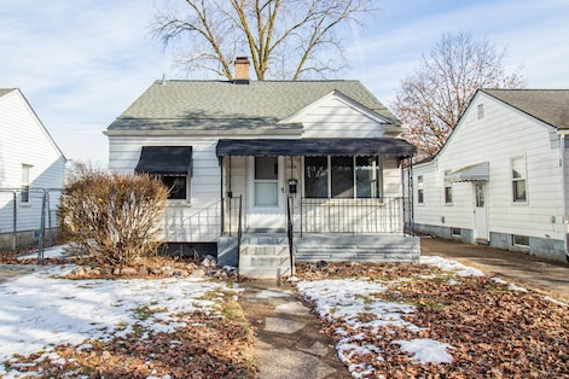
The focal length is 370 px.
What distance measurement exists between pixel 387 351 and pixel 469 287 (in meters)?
3.73

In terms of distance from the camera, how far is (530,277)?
28.1 ft

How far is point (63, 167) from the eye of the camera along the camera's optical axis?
15.7 metres

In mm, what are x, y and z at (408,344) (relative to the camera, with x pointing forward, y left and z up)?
(4298, -1364, -1718)

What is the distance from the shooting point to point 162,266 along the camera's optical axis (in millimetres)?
8519

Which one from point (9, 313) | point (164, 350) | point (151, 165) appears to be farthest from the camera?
point (151, 165)

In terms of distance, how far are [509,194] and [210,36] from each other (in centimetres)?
1704

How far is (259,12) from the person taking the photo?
2145cm

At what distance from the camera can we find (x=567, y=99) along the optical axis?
1261cm

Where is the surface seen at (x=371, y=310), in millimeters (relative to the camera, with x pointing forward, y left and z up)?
(5559, -1240, -1752)

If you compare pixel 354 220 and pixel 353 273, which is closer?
pixel 353 273

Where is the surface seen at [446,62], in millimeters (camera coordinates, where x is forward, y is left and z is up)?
(26966, -11208, 8921)

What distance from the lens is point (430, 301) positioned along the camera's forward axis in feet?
20.1

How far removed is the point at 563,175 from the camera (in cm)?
1042

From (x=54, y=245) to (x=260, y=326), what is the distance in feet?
37.8

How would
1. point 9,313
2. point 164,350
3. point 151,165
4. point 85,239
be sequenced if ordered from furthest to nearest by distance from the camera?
point 151,165 > point 85,239 > point 9,313 > point 164,350

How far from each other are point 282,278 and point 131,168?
16.9ft

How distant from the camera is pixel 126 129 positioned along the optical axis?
9.74 metres

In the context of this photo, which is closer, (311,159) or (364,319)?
(364,319)

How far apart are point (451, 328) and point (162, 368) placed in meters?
3.48

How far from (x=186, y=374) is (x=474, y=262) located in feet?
29.8

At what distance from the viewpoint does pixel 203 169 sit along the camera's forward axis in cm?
1005

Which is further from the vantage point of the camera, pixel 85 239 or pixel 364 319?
pixel 85 239
